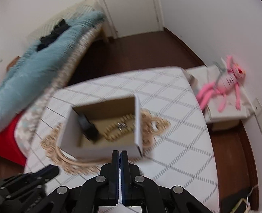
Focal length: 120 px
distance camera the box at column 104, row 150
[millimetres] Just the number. 221
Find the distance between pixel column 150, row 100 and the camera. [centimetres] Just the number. 35
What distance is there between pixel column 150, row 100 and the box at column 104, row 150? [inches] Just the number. 8
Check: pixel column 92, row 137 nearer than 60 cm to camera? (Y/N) Y
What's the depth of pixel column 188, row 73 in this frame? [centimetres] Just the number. 46
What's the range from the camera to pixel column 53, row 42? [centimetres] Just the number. 111
